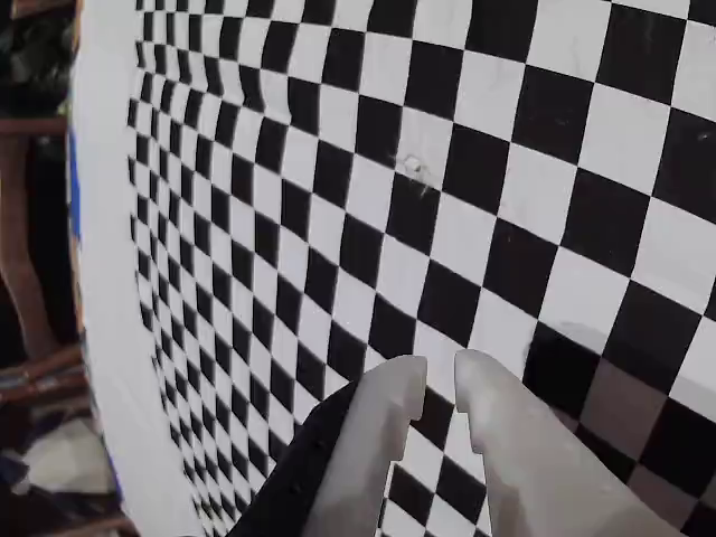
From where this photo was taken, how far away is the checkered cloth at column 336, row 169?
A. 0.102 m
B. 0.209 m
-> B
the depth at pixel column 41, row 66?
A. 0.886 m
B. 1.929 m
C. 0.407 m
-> A
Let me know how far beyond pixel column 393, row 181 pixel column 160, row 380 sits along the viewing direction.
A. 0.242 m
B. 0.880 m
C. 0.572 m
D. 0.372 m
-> A
